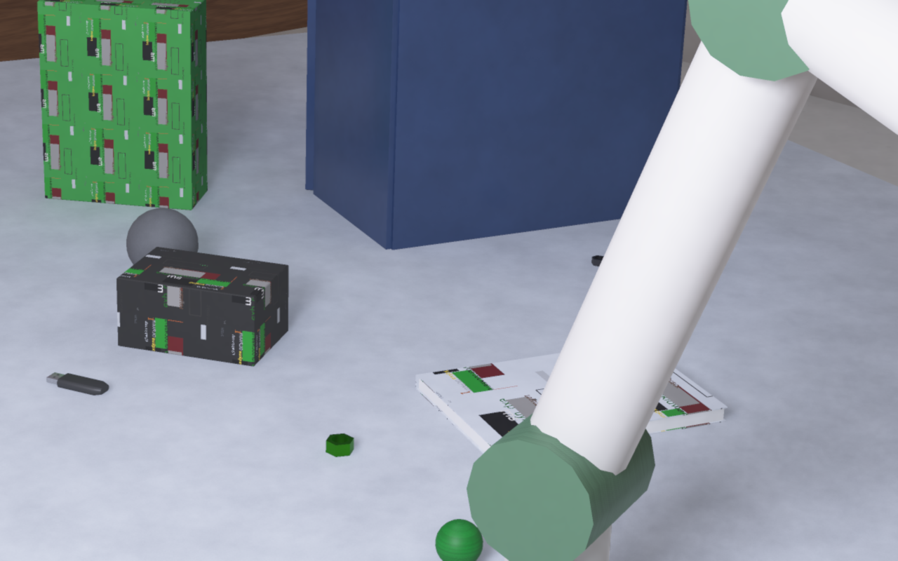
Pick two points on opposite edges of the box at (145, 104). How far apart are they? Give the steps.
Physical span ≈ 16.7 cm
Opposite edges: (41, 105), (206, 104)
Span in pixels = sqrt((206 - 41)^2 + (105 - 104)^2) = 165 px
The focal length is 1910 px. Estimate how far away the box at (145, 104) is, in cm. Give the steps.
Distance from the camera = focal length * physical span / span in pixels = 1910 * 16.7 / 165 = 193.3 cm
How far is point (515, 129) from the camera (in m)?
1.900
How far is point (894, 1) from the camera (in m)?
0.912
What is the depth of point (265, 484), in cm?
140.7
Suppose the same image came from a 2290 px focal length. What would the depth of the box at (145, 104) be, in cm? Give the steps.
Distance from the camera = focal length * physical span / span in pixels = 2290 * 16.7 / 165 = 231.8 cm
